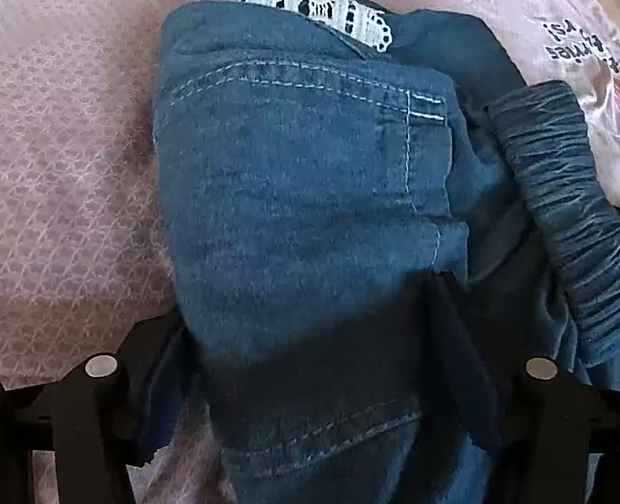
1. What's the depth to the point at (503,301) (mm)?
116 millimeters
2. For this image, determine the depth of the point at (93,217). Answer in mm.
108 millimeters
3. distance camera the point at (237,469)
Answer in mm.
83 millimeters
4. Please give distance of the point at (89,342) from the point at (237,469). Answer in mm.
47 millimeters
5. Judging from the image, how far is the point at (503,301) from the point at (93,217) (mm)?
116 millimeters
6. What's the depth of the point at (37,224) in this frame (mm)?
100 millimeters
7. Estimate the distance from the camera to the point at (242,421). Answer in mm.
84 millimeters
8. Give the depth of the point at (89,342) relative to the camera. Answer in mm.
97 millimeters
